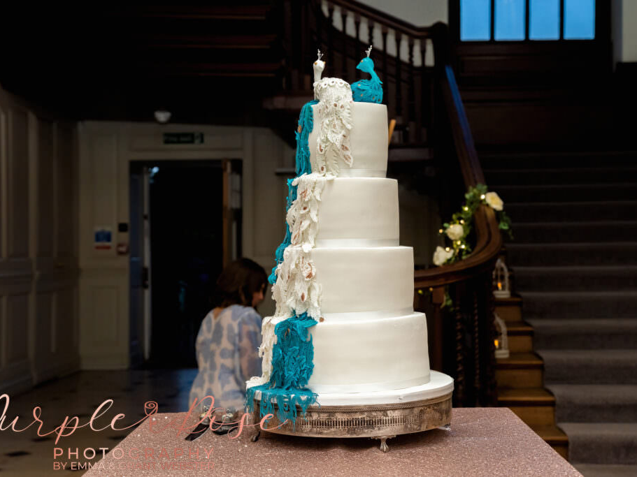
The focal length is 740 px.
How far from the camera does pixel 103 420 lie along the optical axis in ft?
19.7

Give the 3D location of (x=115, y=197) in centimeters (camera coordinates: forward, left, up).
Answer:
(858, 235, 47)

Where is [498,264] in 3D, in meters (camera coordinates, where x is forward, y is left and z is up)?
(5.19, -1.26, -0.18)

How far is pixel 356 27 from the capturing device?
671 centimetres

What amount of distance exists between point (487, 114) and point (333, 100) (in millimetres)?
7068

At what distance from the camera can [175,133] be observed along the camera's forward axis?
28.0ft

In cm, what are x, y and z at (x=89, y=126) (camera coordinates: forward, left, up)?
(857, 265, 129)

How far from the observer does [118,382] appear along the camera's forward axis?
7.65 m

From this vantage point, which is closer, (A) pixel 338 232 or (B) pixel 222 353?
(A) pixel 338 232

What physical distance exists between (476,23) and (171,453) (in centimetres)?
822

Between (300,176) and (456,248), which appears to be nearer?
(300,176)

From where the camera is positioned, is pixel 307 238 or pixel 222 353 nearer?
pixel 307 238

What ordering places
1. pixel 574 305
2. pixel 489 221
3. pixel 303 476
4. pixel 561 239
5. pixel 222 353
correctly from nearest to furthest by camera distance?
pixel 303 476
pixel 222 353
pixel 489 221
pixel 574 305
pixel 561 239

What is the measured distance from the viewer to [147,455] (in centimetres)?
221

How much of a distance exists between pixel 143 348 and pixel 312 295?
24.0 feet

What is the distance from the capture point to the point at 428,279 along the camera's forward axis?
3.65 metres

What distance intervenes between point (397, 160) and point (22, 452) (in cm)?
401

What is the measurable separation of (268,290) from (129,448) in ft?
19.0

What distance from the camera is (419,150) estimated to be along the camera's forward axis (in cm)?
694

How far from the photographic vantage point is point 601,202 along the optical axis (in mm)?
6376

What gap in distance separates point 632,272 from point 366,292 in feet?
12.4

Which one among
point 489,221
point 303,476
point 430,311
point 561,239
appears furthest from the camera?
point 430,311

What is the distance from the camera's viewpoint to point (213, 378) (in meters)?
3.14
